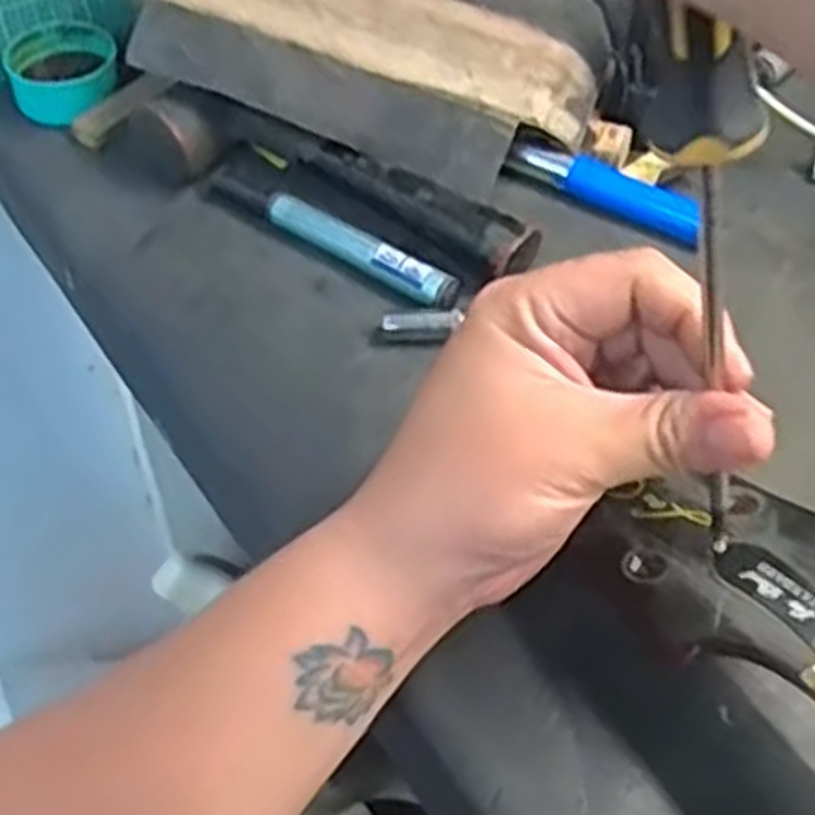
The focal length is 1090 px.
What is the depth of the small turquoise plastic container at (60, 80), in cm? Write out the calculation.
Edge pixels: (3, 72), (118, 72)
True span across the view ~ 6.4 cm
Span in the image = 118 - 3 = 115 px
Distance = focal length * true span / span in the image = 1090 * 6.4 / 115 = 60.7 cm
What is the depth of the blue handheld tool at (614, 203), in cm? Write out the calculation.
Edge pixels: (511, 153), (700, 228)
True span across the view ~ 10.3 cm
Span in the image = sqrt((700 - 511)**2 + (228 - 153)**2) = 203 px
Distance = focal length * true span / span in the image = 1090 * 10.3 / 203 = 55.3 cm
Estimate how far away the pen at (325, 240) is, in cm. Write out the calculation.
Edge pixels: (210, 177), (456, 303)
True span across the view ~ 13.4 cm
Span in the image = sqrt((456 - 210)**2 + (303 - 177)**2) = 276 px
Distance = focal length * true span / span in the image = 1090 * 13.4 / 276 = 52.9 cm
